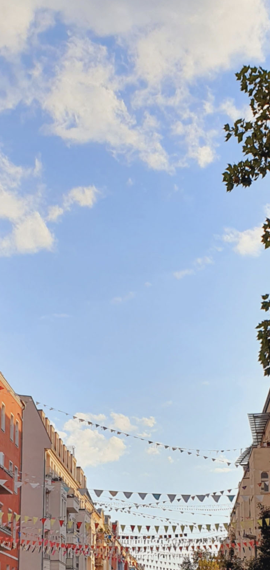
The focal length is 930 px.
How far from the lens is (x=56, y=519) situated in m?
56.1

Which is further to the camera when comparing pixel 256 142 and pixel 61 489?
pixel 61 489

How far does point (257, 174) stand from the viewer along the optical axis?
13.2 m

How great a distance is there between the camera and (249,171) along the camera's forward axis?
43.1 ft

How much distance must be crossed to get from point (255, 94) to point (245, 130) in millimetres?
521

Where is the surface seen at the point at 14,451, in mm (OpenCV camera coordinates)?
(-7492, 10347, 57801)

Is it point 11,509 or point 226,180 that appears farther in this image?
point 11,509

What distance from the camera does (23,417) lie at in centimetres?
6711

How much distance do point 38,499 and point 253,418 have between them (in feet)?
56.6

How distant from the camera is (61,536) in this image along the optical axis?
58.2 m

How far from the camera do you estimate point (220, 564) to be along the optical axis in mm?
62004

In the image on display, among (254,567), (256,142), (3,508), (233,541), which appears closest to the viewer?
(256,142)

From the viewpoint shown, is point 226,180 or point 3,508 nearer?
point 226,180

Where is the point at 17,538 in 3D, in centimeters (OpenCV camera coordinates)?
(-696, 1495, 5477)

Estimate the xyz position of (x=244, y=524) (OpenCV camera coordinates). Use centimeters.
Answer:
(750, 1634, 6304)

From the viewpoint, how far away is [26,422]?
6741 cm

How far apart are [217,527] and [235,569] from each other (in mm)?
1901

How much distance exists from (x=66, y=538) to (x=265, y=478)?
20974mm

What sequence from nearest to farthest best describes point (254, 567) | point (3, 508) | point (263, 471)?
1. point (254, 567)
2. point (3, 508)
3. point (263, 471)

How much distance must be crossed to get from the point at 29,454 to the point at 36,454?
1.62ft

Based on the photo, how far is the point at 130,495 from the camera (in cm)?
3233

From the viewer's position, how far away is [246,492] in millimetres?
72357

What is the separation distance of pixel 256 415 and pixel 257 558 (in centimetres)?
3528
